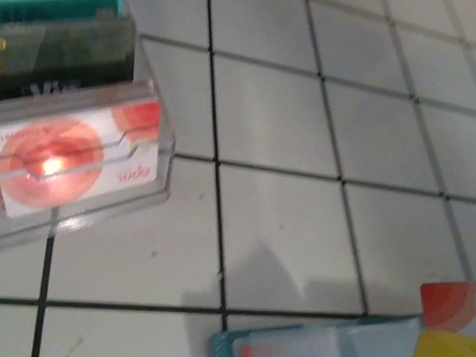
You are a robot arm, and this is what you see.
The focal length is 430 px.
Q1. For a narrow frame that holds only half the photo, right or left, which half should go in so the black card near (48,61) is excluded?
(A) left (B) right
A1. (B) right

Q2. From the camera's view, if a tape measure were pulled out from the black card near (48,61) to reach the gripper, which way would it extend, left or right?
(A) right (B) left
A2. (A) right

